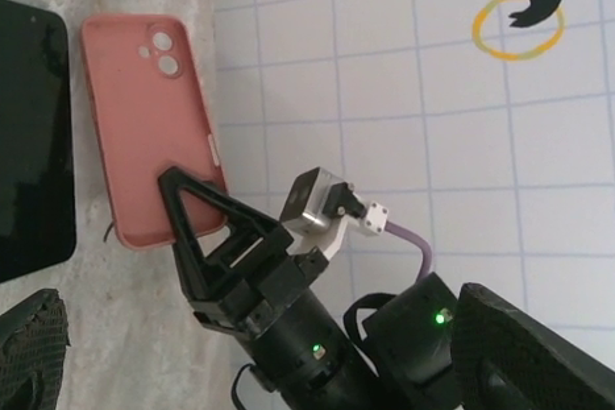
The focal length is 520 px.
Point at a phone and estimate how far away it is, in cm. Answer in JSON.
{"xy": [15, 124], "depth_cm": 27.0}
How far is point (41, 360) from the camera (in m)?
0.085
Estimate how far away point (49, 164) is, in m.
0.292
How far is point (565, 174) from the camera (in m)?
0.486
